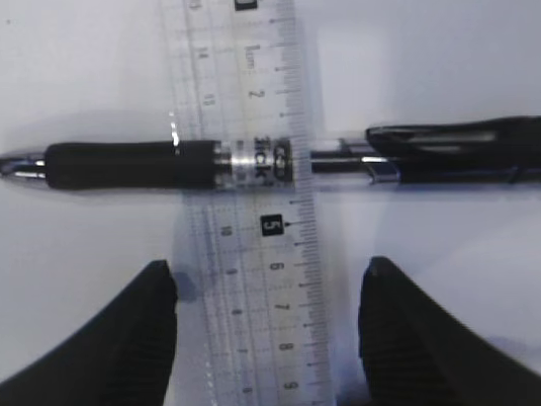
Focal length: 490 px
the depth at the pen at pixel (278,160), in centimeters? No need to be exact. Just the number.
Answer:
11
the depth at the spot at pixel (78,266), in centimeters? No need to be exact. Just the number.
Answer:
13
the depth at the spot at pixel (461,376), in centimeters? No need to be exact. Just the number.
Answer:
7
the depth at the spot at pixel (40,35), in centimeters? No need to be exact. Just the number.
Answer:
11
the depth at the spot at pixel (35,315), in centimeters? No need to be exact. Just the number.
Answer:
13
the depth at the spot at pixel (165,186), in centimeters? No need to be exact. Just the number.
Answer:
11
